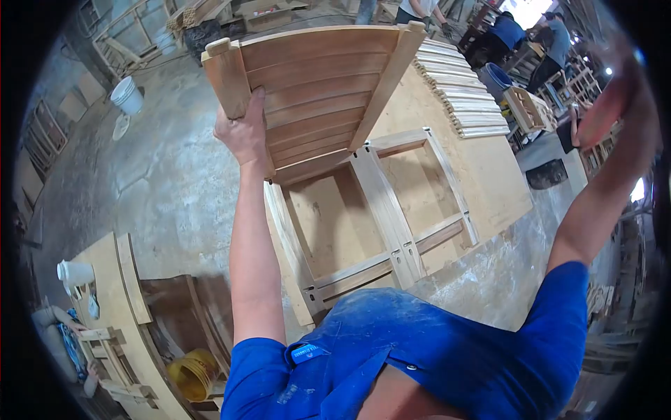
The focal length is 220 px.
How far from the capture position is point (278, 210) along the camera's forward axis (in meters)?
0.561

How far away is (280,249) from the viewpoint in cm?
57.5

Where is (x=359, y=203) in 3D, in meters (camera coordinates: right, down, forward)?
(0.054, -0.004, 0.650)

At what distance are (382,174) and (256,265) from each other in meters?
0.447

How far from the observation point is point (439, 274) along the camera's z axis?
1474 millimetres

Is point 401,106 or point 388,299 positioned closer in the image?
point 388,299

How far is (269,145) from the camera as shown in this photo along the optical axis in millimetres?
432

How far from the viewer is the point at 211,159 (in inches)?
56.63

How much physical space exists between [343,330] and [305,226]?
0.351m

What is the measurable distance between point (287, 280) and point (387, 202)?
14.21 inches

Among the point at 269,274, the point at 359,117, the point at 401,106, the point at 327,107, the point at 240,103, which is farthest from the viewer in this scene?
the point at 401,106

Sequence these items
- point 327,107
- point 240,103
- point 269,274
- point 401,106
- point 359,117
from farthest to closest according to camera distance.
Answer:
point 401,106 > point 359,117 > point 327,107 > point 269,274 > point 240,103

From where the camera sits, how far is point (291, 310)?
542 mm

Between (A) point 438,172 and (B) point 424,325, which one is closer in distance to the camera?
(B) point 424,325

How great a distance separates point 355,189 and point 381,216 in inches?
4.82

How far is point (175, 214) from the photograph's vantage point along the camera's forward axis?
126.9cm

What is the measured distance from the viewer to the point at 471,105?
786 millimetres

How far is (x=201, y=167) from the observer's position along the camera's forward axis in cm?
139.0

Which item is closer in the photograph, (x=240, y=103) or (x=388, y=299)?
(x=240, y=103)

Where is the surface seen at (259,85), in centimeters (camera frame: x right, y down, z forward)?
(-11.5, -16.9, 25.5)

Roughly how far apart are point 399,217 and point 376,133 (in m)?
0.308

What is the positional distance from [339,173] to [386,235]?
233mm

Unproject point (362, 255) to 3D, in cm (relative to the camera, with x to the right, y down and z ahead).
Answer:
(6.0, 14.7, 61.3)
